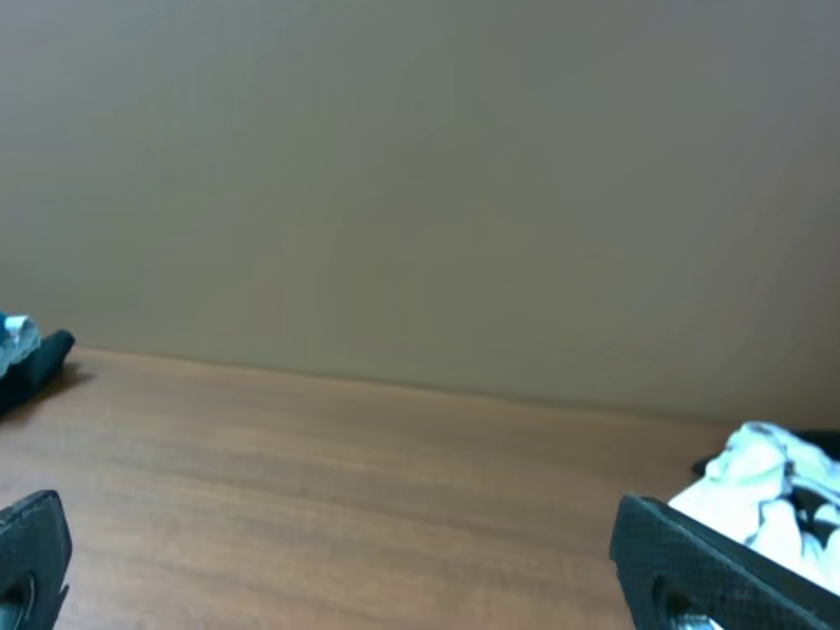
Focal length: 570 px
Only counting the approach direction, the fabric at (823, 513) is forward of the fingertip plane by 8.9 in.
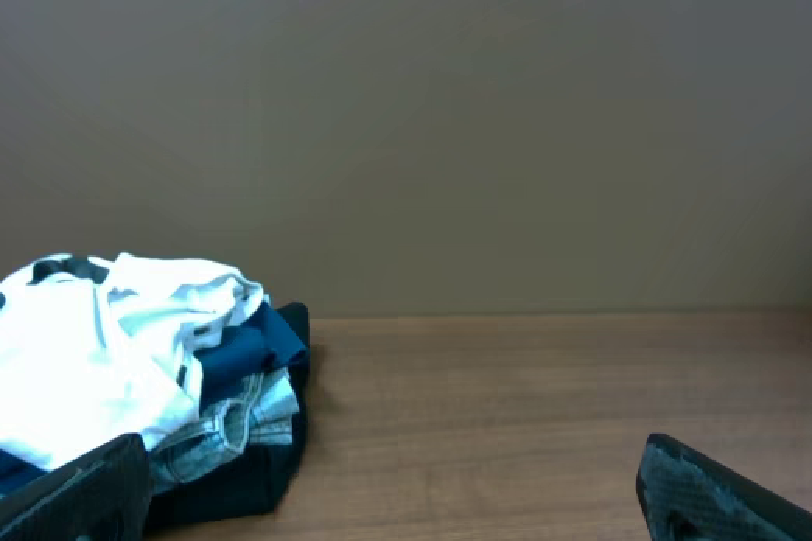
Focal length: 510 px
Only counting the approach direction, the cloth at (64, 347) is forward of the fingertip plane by 6.7 in.
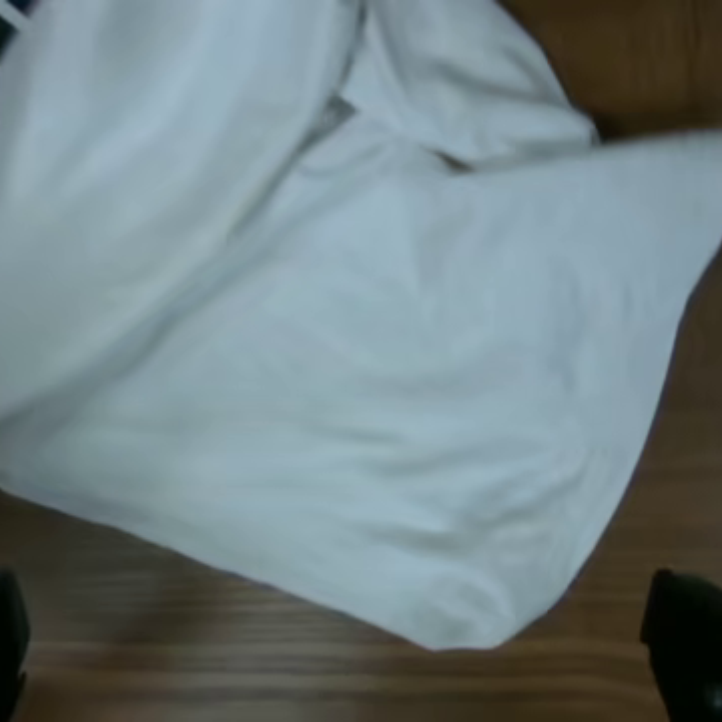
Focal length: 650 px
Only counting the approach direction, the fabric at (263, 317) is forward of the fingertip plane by 10.9 in.
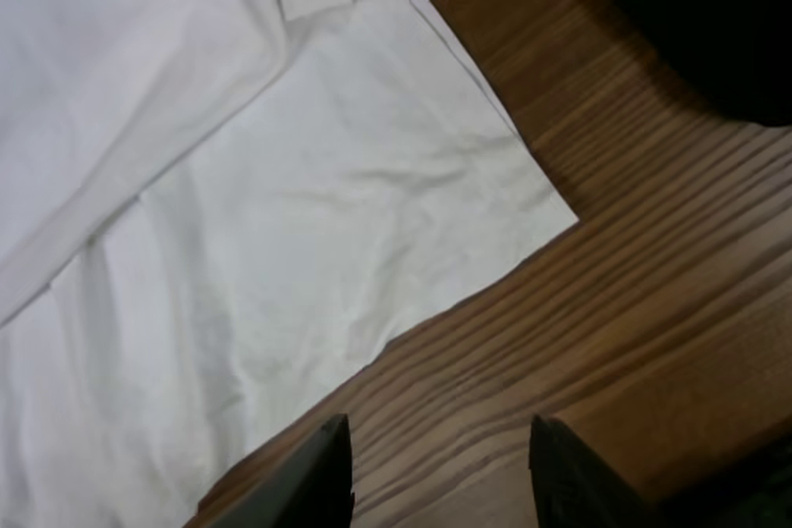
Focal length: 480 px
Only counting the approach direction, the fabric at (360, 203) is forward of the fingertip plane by 6.9 in.
